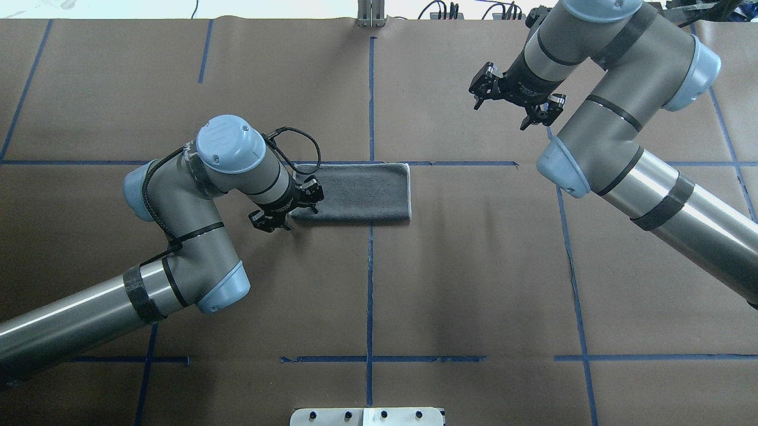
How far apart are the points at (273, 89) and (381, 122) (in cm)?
26.8
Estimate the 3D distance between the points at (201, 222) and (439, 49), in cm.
72.9
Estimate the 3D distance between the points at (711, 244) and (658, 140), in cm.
55.2
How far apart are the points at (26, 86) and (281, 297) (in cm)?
78.9
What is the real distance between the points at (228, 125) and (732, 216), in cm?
60.4
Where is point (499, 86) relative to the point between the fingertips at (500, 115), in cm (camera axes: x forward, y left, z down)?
-8.1, 2.4, -2.8
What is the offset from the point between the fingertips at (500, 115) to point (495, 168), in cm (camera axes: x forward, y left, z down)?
14.2, -3.1, 8.2
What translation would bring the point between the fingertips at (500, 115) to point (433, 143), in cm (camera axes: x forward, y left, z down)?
16.1, 10.0, 2.5
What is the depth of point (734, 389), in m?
0.744
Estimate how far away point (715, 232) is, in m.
0.466
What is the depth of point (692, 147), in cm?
91.8
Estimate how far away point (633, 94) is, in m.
0.474
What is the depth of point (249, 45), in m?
1.012
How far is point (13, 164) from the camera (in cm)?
88.9
